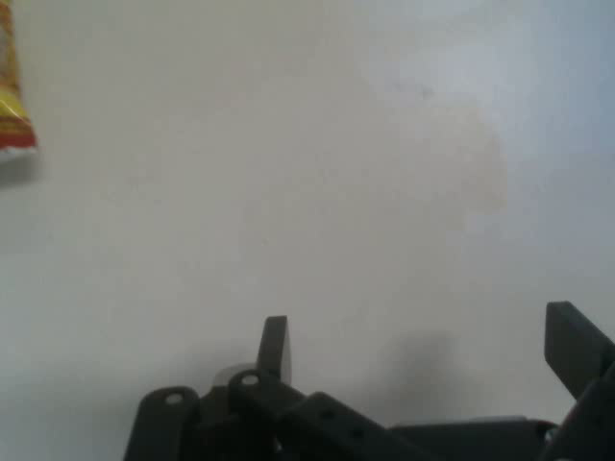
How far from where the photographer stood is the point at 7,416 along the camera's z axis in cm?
26.8

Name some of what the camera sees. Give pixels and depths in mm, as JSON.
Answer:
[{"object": "packet", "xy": [12, 91], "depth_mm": 249}]

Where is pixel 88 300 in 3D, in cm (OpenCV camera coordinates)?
(-10.1, 3.2, 26.9)

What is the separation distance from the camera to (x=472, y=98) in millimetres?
272

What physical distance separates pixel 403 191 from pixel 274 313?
0.272 ft

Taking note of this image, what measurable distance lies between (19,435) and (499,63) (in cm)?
27.9

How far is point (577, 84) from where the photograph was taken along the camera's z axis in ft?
0.89

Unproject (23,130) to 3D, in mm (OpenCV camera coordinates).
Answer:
(-116, -41, 239)

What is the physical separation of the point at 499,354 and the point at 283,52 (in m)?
0.17

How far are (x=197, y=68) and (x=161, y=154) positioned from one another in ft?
0.14

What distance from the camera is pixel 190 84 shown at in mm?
270

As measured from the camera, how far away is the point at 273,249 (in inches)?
10.66

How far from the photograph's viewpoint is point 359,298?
10.69 inches

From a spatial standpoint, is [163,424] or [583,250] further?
[583,250]

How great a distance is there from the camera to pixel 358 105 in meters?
0.27

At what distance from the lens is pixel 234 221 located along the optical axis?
270 mm
